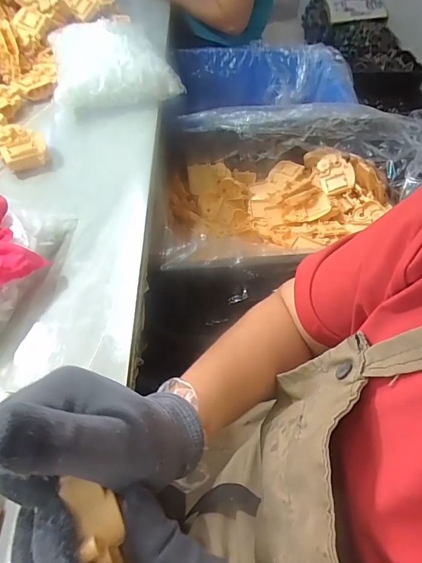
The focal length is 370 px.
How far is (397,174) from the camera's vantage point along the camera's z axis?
0.69m

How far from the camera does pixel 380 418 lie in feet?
0.65

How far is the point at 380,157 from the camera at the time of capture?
0.73 meters

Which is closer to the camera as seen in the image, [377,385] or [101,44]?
[377,385]

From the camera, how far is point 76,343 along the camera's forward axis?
38.8 cm

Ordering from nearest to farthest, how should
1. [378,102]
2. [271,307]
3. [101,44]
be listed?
[271,307] < [101,44] < [378,102]

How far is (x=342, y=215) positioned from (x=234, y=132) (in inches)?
11.14

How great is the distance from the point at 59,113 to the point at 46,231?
28.4 centimetres

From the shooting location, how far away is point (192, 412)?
22.4 centimetres

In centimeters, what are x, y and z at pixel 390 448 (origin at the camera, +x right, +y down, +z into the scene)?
(9.1, 8.5, 18.6)

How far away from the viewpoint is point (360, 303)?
248mm

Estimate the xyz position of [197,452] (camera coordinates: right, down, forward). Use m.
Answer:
(-0.008, 0.099, 0.213)

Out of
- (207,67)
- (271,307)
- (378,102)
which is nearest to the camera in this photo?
(271,307)

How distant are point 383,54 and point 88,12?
218.6 centimetres

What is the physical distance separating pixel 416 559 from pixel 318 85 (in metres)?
1.17

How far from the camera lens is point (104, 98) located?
0.66 meters

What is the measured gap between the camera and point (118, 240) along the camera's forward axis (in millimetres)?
477

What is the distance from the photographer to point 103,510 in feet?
0.55

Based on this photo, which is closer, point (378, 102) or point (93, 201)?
point (93, 201)

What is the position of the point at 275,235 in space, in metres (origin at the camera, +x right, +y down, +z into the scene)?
(0.136, -0.097, 0.769)

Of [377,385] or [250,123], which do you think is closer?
[377,385]

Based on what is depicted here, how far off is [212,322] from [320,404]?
407mm

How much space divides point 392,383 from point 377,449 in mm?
35
